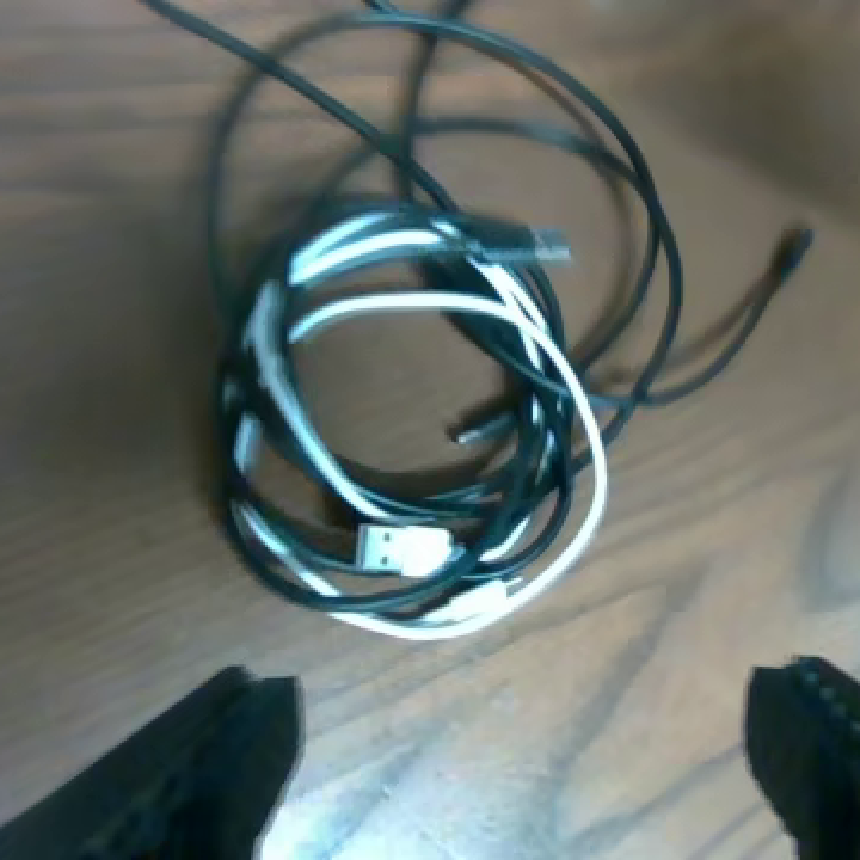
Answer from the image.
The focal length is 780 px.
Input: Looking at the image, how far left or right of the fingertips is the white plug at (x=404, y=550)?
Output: left: 3.2 centimetres
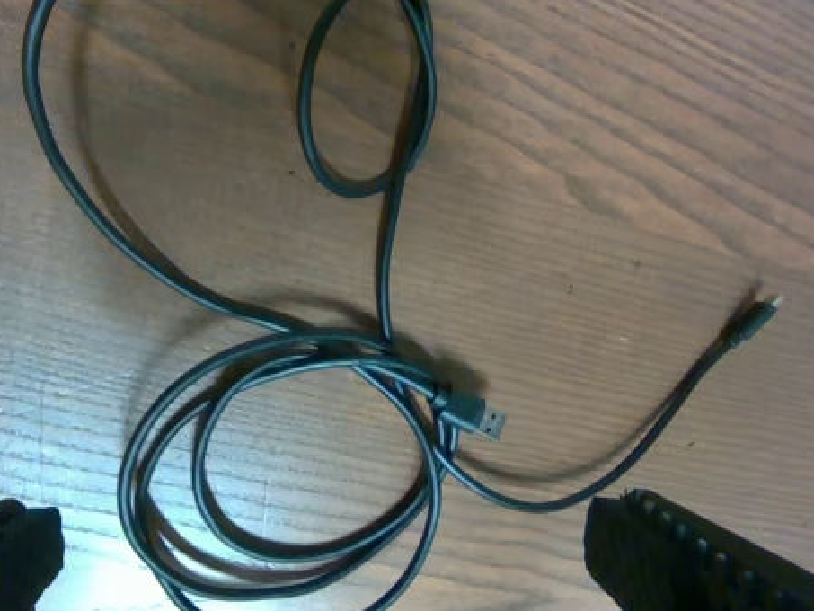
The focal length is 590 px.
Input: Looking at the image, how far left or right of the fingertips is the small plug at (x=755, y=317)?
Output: right: 21.5 centimetres
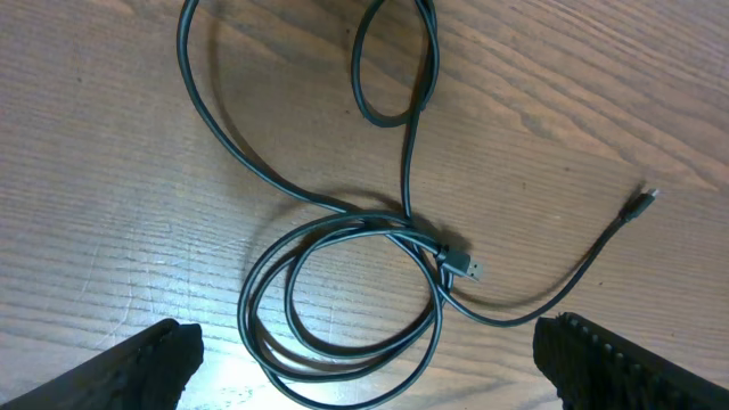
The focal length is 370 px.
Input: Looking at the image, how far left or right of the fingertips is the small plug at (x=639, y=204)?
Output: right: 21.4 centimetres
